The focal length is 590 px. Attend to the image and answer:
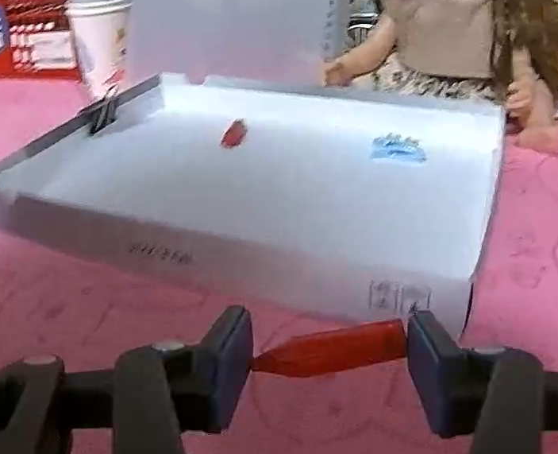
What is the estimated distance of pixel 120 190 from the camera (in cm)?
38.7

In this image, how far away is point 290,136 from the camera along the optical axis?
1.477 feet

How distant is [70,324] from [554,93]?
0.404 meters

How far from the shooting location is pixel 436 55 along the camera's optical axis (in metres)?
0.469

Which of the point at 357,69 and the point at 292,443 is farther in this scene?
the point at 357,69

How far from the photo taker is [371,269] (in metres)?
0.250

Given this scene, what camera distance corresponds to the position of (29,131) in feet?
1.660

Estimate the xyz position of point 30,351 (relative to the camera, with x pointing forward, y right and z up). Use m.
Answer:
(0.259, -0.118, -0.060)

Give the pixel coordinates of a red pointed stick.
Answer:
[331,351]

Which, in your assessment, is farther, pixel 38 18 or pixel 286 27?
pixel 38 18

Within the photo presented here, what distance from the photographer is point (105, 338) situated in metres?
0.267

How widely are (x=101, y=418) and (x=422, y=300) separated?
0.181m

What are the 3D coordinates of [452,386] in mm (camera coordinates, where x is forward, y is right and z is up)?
(94, 29, -27)

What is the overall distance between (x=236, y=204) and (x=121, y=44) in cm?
28.7

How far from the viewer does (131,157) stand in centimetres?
43.1

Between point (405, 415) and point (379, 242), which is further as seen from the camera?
point (379, 242)

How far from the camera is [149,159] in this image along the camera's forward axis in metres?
0.427

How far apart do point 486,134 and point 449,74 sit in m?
0.077
